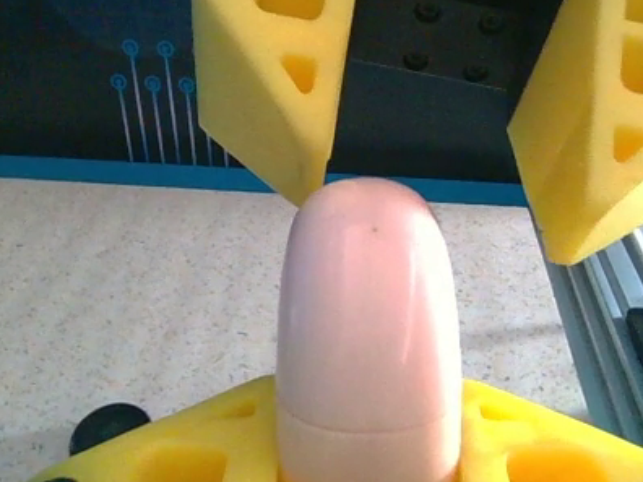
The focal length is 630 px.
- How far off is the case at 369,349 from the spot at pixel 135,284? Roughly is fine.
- Roughly 51 cm.
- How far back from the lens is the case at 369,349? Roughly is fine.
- Roughly 6 cm.
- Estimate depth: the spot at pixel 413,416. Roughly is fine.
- Roughly 6 cm.
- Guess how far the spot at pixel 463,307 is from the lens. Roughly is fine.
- Roughly 52 cm.
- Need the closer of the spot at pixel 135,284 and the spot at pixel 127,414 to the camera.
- The spot at pixel 127,414.
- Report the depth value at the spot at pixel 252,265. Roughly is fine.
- Roughly 56 cm.
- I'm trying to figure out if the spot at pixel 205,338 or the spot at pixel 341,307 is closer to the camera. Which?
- The spot at pixel 341,307.
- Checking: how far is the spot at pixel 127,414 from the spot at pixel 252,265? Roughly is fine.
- Roughly 18 cm.
